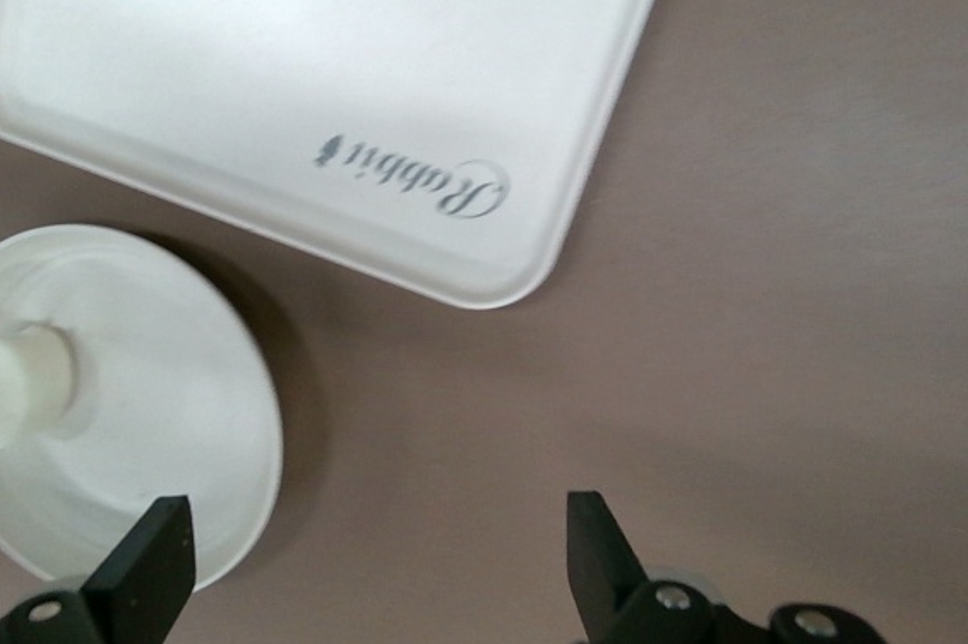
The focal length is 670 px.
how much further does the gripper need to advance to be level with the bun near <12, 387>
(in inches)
5.9 in from the fingertips.
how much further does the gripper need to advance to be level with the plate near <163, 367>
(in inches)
6.8 in from the fingertips.
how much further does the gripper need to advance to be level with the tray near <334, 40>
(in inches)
5.9 in from the fingertips.
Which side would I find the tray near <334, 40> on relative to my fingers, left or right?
Going by the photo, left.
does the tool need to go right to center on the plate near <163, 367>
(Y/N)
N
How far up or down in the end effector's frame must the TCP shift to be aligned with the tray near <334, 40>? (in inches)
Go 5.7 in up.
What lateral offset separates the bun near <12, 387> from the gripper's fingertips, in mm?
Around 184 mm left.
